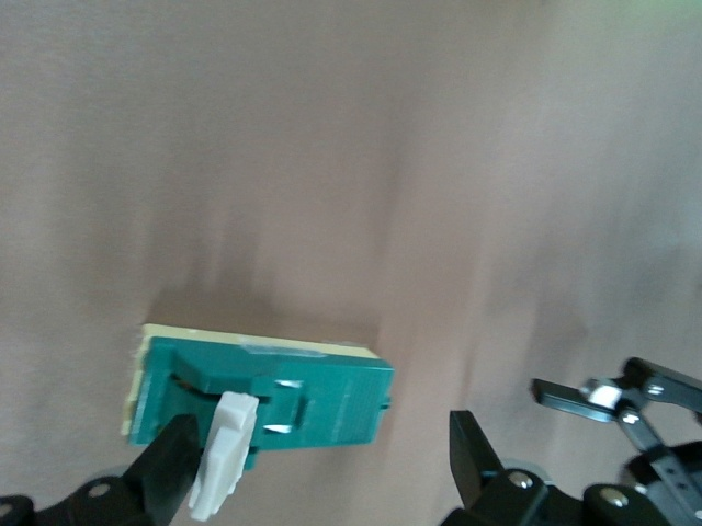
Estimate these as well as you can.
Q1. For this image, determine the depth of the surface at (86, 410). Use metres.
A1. The depth is 0.178 metres.

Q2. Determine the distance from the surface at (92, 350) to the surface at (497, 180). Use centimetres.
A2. Looks like 24.0 centimetres.

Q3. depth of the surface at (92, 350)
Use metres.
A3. Its depth is about 0.175 metres.

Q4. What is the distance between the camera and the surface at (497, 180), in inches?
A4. About 10.7 inches from the camera.

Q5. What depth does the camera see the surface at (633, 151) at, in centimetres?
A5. Roughly 34.1 centimetres from the viewpoint.

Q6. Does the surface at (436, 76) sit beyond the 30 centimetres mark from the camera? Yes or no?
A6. No

